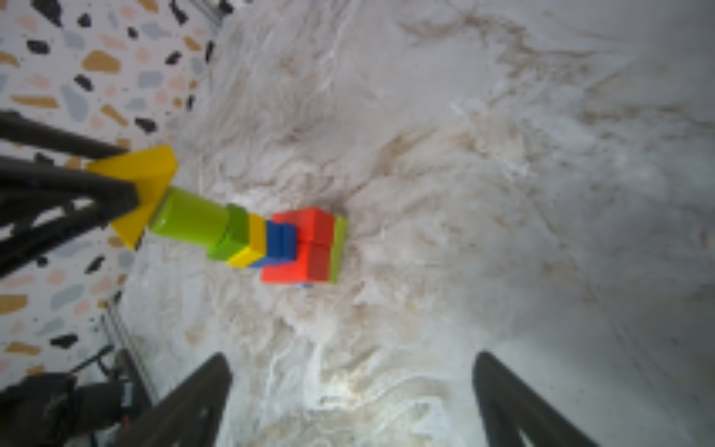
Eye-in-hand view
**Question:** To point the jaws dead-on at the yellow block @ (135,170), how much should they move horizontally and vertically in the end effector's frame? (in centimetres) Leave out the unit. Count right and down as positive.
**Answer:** (-11.7, -4.9)

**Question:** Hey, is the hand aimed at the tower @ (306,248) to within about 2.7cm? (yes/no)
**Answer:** No.

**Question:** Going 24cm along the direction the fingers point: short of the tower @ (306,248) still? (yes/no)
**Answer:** No.

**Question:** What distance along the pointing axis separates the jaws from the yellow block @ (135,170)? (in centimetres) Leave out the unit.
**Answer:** 7.4

